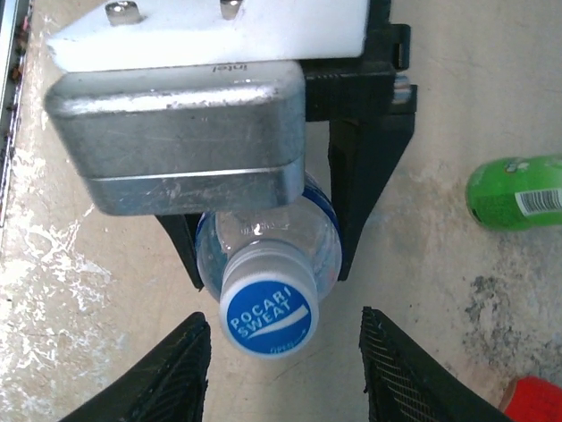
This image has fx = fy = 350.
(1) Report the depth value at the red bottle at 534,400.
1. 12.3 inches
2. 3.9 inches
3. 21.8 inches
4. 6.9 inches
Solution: 1
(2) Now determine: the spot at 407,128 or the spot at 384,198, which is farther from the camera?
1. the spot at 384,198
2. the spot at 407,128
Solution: 1
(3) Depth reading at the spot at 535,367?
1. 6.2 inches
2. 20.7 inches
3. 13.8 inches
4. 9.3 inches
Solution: 3
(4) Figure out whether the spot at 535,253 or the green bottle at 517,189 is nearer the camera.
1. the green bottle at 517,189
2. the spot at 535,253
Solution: 1
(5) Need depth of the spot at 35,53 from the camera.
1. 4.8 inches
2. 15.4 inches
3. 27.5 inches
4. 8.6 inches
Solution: 4
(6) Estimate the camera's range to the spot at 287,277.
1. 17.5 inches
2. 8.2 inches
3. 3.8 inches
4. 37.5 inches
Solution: 3
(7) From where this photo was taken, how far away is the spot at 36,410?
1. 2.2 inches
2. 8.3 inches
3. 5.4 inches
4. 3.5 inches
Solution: 2
